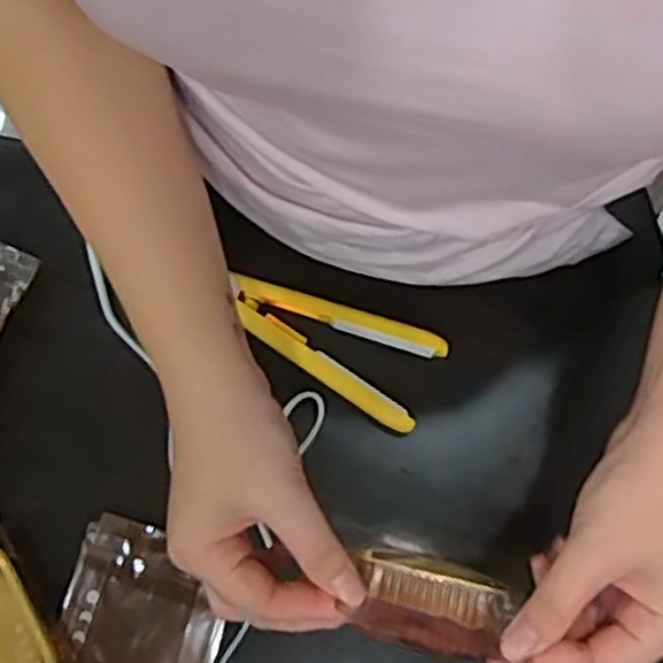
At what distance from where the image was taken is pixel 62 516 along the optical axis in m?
0.50

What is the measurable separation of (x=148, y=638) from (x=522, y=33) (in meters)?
0.41

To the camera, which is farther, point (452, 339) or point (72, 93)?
point (452, 339)

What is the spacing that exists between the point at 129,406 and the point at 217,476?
0.18 m

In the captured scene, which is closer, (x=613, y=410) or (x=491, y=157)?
(x=491, y=157)

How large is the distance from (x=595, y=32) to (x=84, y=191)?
9.39 inches

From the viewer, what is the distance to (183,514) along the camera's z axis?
36.0cm

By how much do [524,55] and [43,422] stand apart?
395 millimetres

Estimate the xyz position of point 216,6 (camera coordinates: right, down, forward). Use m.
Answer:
(-0.034, -0.096, 0.230)

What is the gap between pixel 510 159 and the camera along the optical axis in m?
0.27

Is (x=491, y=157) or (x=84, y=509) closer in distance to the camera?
(x=491, y=157)

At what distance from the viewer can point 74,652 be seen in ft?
1.60

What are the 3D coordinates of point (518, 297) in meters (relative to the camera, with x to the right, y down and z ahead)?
(0.119, -0.023, 0.515)

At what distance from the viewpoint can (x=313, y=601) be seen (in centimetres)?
36.5

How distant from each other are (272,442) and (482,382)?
0.19 meters

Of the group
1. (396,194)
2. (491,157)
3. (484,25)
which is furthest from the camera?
(396,194)

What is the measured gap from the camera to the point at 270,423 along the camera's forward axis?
364 millimetres

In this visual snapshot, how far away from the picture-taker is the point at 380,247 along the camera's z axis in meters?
0.42

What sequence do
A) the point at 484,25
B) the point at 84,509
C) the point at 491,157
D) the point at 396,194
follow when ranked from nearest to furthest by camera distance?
the point at 484,25, the point at 491,157, the point at 396,194, the point at 84,509

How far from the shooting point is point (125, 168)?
35.8 centimetres

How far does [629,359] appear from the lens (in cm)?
50.4

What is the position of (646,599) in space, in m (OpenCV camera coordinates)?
(0.129, 0.109, 0.344)

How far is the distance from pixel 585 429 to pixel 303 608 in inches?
8.96
